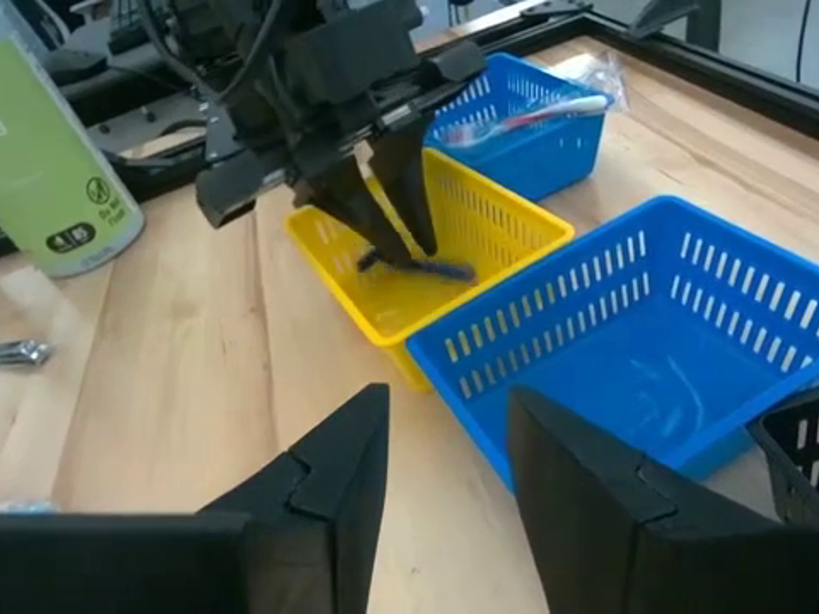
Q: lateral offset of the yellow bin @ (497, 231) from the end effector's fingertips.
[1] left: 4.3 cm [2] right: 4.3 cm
2
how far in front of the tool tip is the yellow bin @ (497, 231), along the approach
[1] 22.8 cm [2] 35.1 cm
1
